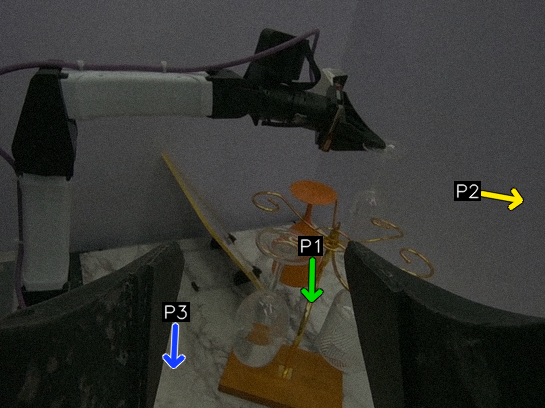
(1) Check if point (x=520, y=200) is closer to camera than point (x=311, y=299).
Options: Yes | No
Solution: No
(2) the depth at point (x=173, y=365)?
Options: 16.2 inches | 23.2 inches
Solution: 23.2 inches
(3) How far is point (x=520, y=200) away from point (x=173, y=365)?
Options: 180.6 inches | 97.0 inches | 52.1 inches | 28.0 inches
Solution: 28.0 inches
